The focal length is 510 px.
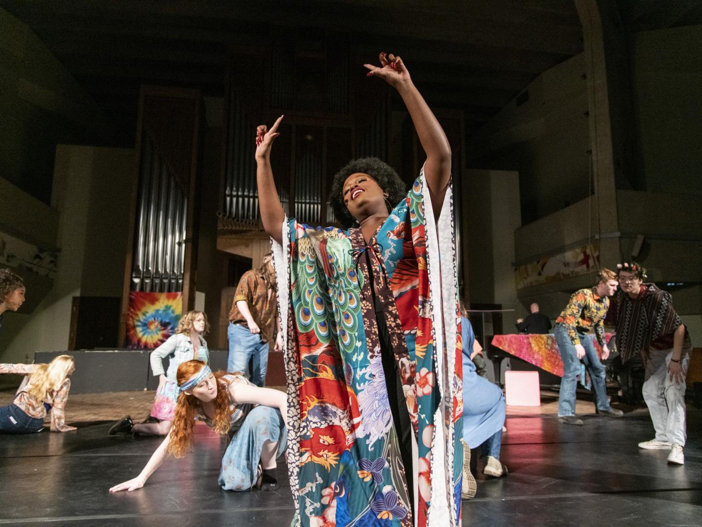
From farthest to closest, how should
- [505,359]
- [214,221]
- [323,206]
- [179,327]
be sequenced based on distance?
[214,221] → [323,206] → [505,359] → [179,327]

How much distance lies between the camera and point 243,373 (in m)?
4.16

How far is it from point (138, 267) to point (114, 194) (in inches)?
96.8

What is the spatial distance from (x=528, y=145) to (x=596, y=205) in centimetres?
358

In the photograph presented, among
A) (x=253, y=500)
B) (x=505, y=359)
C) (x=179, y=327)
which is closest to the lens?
(x=253, y=500)

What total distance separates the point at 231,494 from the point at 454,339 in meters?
1.69

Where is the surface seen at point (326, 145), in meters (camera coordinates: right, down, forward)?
(-0.43, -2.10, 9.04)

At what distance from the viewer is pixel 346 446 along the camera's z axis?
131cm

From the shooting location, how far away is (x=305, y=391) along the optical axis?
137cm

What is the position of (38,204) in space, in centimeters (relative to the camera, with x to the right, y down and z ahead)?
(-562, -107, 925)

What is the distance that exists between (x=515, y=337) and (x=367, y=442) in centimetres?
547

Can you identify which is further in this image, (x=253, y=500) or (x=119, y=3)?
(x=119, y=3)

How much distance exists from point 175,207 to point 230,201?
1.26 metres

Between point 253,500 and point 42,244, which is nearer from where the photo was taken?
point 253,500

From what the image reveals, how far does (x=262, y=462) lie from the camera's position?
2718mm

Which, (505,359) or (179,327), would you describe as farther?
(505,359)

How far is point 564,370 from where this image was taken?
16.9 ft

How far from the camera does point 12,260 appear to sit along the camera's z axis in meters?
8.48

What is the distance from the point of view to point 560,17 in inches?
343

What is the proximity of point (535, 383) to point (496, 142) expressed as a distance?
24.7ft

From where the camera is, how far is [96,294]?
10.4 m

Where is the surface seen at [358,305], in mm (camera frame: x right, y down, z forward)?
(20, 114, 1383)

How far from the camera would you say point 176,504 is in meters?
2.31
